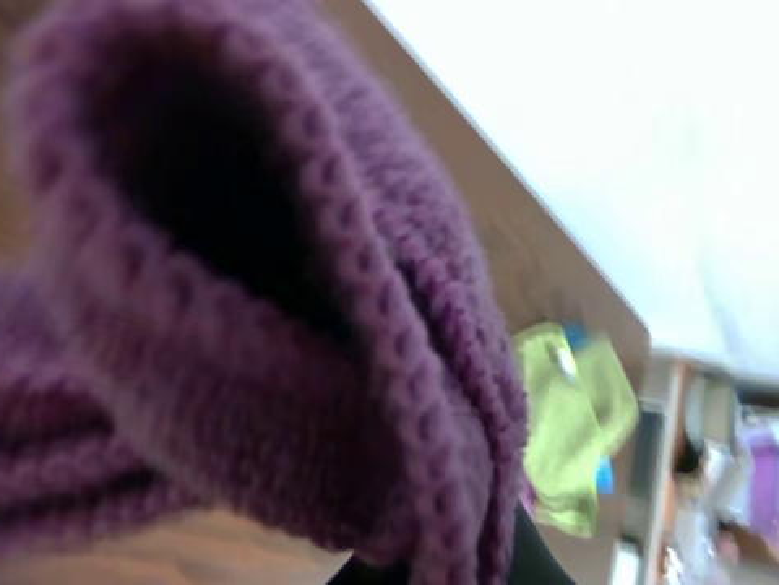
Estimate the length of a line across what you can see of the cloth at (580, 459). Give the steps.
True size: about 19.6 cm
Opposite edges: (575, 351), (585, 536)
Apparent size = sqrt((585 - 575)^2 + (536 - 351)^2) = 185 px
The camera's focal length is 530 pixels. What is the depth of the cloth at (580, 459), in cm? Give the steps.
Depth = focal length * true size / apparent size = 530 * 19.6 / 185 = 56.2 cm
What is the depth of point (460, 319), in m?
0.087
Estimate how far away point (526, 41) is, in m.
0.380
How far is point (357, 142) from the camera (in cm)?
8.5
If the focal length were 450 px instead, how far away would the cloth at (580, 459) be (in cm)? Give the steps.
Depth = focal length * true size / apparent size = 450 * 19.6 / 185 = 47.7 cm
